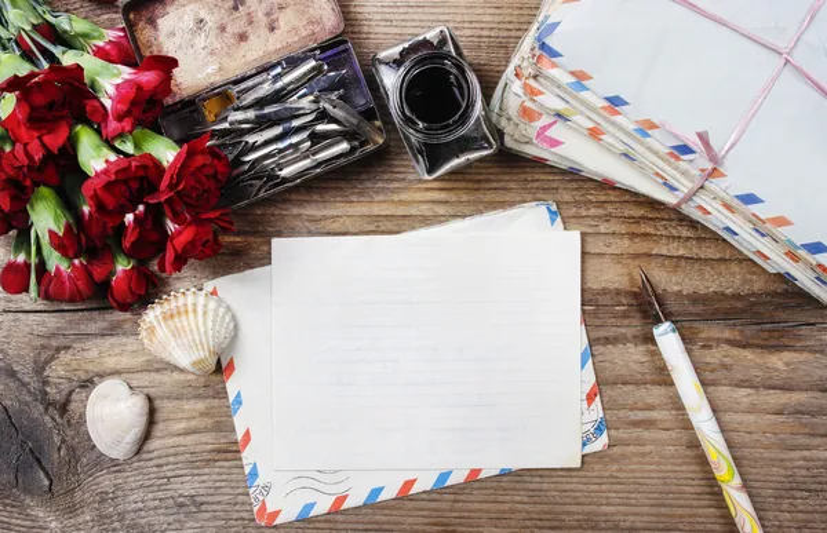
- How much farther from the viewer is the spot at pixel (485, 214) than the red carnation flower at pixel (127, 90)?
a) 131 millimeters
b) 67 millimeters
- b)
- Depth of the scallop seashell at pixel (188, 329) from the viewer?
a) 244 millimeters
b) 120 millimeters
c) 59 millimeters
d) 497 millimeters
- d)
- Depth reading at the envelope under paper?
a) 992 millimeters
b) 515 millimeters
- b)
- Looking at this photo, what's the depth of the spot at pixel (642, 59)?
a) 59 millimeters
b) 115 millimeters
c) 224 millimeters
d) 437 millimeters
- d)
- I'd like the distance from the camera to the spot at pixel (208, 360).
a) 503 millimeters
b) 286 millimeters
c) 163 millimeters
d) 93 millimeters
- a)
- How far is the spot at pixel (698, 373) from where the picture was taken?
a) 509 millimeters
b) 1112 millimeters
c) 233 millimeters
- a)
- Next, the distance between the red carnation flower at pixel (127, 90) and the scallop seashell at pixel (188, 329).
a) 59 millimeters
b) 421 millimeters
c) 113 millimeters
d) 219 millimeters
- c)
